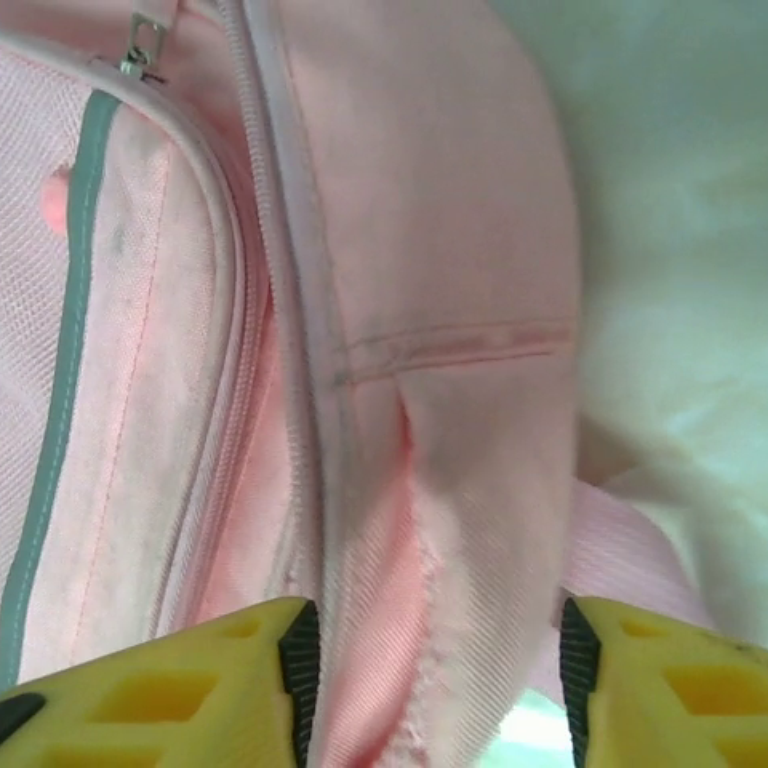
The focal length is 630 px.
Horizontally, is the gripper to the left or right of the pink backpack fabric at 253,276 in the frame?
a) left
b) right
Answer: b) right
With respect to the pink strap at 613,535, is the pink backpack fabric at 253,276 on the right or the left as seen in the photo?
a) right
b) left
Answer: b) left
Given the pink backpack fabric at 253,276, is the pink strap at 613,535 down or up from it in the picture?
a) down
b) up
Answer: a) down
